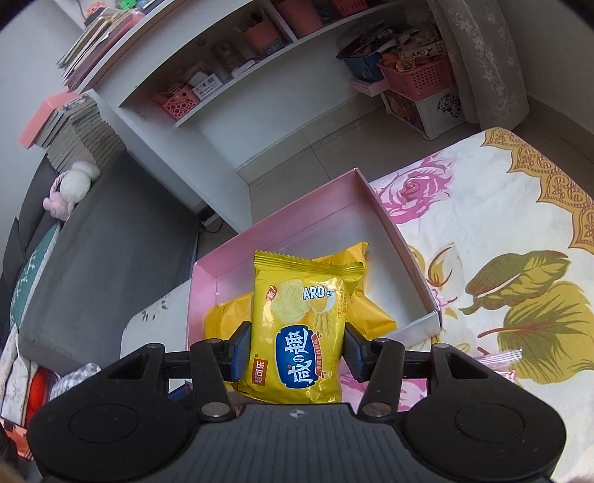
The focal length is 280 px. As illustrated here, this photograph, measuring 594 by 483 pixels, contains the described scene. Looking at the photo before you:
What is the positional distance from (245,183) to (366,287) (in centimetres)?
106.0

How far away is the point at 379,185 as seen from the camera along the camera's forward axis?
0.331 m

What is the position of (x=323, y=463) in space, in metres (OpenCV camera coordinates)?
(0.005, 0.037, 0.041)

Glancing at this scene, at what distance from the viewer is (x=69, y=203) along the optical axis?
2.026 feet

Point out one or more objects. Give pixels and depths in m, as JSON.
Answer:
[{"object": "yellow biscuit packet", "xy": [297, 320], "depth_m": 0.134}]

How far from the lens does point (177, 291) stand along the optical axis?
0.445 meters

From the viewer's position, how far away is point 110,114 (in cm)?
77.8

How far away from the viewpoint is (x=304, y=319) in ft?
0.439

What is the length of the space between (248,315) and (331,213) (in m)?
0.161

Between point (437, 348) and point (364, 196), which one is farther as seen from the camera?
point (364, 196)

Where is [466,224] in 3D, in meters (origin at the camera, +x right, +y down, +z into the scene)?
(0.170, -0.039, 0.240)

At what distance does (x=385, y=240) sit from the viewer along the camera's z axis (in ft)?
0.924

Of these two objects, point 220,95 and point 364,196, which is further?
point 220,95

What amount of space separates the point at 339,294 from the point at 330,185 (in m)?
0.208

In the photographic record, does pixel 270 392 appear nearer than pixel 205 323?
Yes

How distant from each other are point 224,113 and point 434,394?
114.3 centimetres

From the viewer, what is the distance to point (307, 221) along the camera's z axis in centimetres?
34.7

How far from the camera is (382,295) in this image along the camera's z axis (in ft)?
0.824
